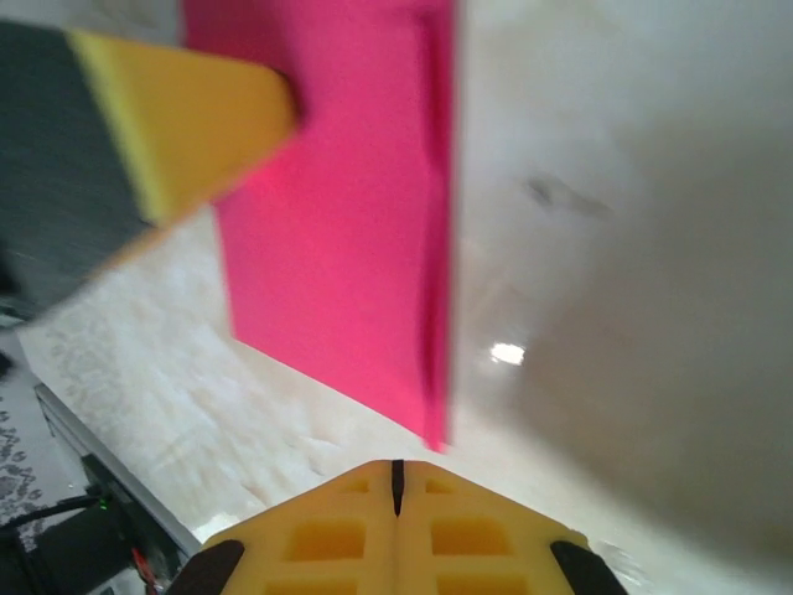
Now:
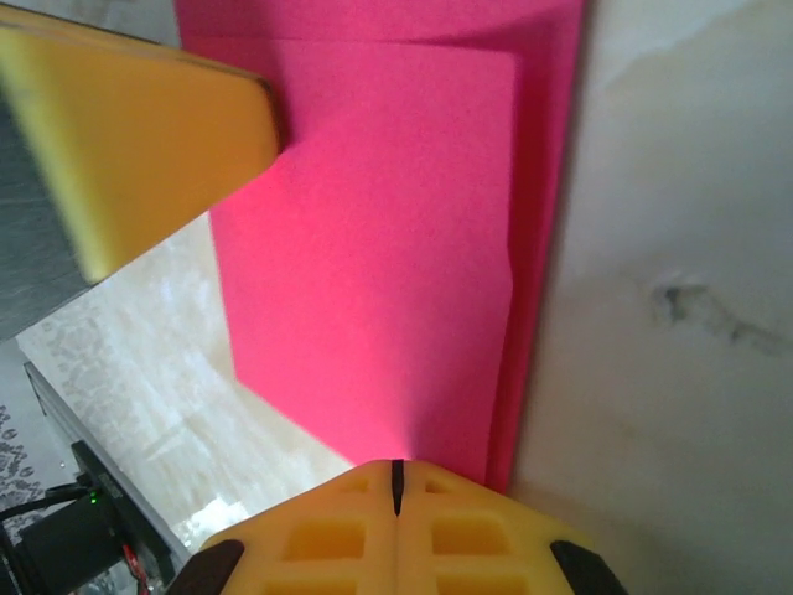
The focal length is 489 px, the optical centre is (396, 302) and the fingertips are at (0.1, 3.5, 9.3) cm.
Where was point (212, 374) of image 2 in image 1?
[218, 344]
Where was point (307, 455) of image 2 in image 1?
[301, 396]
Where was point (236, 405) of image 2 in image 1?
[238, 368]
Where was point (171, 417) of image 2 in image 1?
[180, 398]
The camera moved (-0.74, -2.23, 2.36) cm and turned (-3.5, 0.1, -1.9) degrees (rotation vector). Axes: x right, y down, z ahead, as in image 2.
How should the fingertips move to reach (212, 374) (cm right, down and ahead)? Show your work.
Same point in image 1: (218, 344)
Lens distortion: small
Without the rotation = (218, 344) rotated by (3.5, -0.1, 1.9) degrees = (217, 308)
Disparity in y = 308 - 374 = -66 px
Pixels from centre = 308 - 302 = 6 px
Depth = (focal length · move down - pixels from centre · move ahead) / disparity = (489 · (-2.23) - 6 · 2.36) / (-66) = (-1090.47 - 14.16) / (-66) = -1104.63 / (-66) = 16.7 cm
Right of the camera = (x - centre x) · depth / focal length = (212 - 396) · 16.7 / 489 = -6.3 cm
Down from the camera = (y - centre y) · depth / focal length = (374 - 302) · 16.7 / 489 = 2.5 cm
From the fingertips = (right, down, depth) - fingertips = (-6.3, 2.5, 16.7) - (0.1, 3.5, 9.3) = (-6.4, -1.0, 7.4) cm
Between the fingers? no
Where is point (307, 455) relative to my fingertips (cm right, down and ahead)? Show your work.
Same point in image 1: (301, 396)
Lens distortion: small
Without the rotation = (301, 396) rotated by (3.5, -0.1, 1.9) degrees = (298, 362)
Disparity in y = 362 - 455 = -93 px
Pixels from centre = 362 - 302 = 60 px
Depth = (focal length · move down - pixels from centre · move ahead) / disparity = (489 · (-2.23) - 60 · 2.36) / (-93) = (-1090.47 - 141.6) / (-93) = -1232.07 / (-93) = 13.2 cm
Right of the camera = (x - centre x) · depth / focal length = (307 - 396) · 13.2 / 489 = -2.4 cm
Down from the camera = (y - centre y) · depth / focal length = (455 - 302) · 13.2 / 489 = 4.1 cm
From the fingertips = (right, down, depth) - fingertips = (-2.4, 4.1, 13.2) - (0.1, 3.5, 9.3) = (-2.5, 0.6, 3.9) cm
Between the fingers? no
